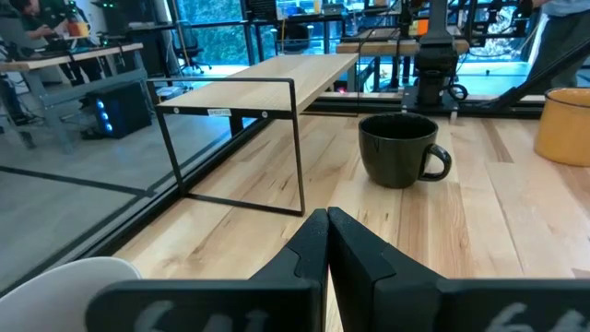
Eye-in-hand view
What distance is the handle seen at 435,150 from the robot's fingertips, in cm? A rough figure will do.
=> About 34 centimetres from the handle seen at 435,150.
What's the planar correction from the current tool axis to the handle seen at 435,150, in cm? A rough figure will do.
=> In the tool frame, pointing the fingers straight at the handle seen at 435,150 calls for a shift of 18 centimetres to the right and 6 centimetres down.
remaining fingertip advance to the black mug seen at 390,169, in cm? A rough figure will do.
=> Approx. 30 centimetres.
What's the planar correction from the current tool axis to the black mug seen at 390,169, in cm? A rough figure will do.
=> It's 12 centimetres to the right and 9 centimetres down.
